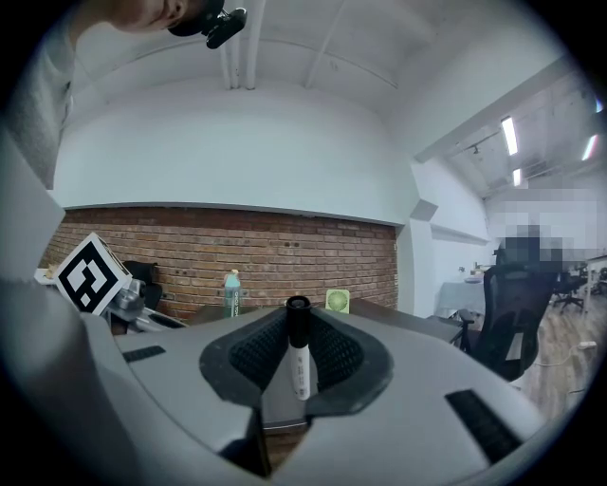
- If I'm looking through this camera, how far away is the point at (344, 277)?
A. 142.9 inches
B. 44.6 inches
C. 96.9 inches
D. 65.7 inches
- B.
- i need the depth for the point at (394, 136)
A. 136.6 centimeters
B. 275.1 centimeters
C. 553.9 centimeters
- A.
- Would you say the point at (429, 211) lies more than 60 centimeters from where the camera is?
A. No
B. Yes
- B.
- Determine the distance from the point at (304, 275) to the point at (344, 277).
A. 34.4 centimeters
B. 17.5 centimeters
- A.
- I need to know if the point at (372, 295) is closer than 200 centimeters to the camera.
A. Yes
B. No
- A.
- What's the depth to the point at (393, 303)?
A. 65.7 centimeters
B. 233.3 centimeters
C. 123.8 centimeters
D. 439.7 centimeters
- C.
